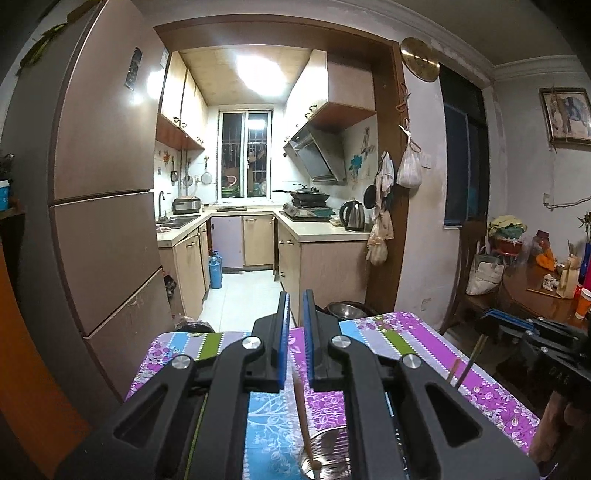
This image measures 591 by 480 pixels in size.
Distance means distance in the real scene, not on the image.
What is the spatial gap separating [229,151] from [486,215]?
10.796 feet

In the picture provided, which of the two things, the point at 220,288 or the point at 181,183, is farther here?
the point at 181,183

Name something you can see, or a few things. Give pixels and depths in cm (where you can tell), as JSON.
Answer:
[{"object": "steel bowl", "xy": [345, 308], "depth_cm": 152.0}, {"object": "cluttered wooden table", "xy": [536, 292]}, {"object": "brown chopstick", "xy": [471, 360]}, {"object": "metal cup", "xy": [329, 454]}, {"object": "flowered tablecloth", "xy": [406, 332], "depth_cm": 54.5}, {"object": "tall fridge", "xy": [103, 185]}]

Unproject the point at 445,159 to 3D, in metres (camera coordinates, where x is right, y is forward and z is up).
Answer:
(1.000, 1.203, 0.569)

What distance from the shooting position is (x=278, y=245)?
2.50m

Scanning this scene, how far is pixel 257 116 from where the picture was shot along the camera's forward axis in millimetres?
2952

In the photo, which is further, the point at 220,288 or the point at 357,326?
the point at 220,288

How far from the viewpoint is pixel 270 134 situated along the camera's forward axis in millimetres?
3047

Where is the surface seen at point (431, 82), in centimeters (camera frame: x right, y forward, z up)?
(93.2, 104.6, 111.4)

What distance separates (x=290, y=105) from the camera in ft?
7.92

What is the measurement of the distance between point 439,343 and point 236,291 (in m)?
2.18

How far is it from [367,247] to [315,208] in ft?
2.12

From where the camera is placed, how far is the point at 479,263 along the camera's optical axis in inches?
50.88

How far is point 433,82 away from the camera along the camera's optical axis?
104.8 cm

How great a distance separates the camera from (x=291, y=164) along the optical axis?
122.52 inches

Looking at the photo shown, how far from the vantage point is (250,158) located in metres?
3.12

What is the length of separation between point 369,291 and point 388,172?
2.840 feet

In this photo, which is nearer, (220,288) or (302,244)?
(302,244)
